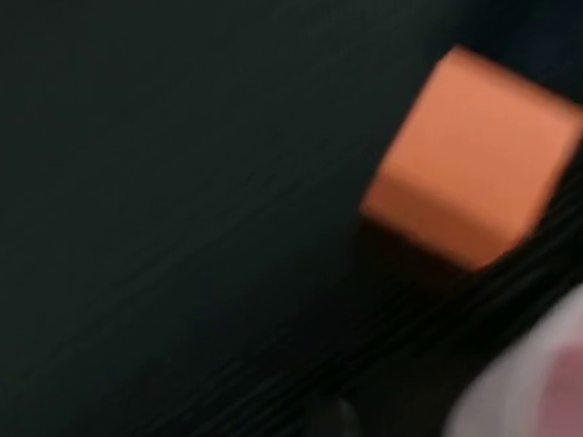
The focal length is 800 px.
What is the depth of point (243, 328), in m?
0.24
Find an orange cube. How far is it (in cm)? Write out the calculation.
Position in the image: (475, 156)
Edges: (403, 124), (546, 201)
Span in the image = √((546 - 403)² + (201 - 124)²) = 162 px
Actual span ≈ 4.4 cm
Distance = focal length · actual span / span in the image = 800 · 4.4 / 162 = 21.7 cm
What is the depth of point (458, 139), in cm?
22.0
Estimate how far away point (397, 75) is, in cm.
26.8
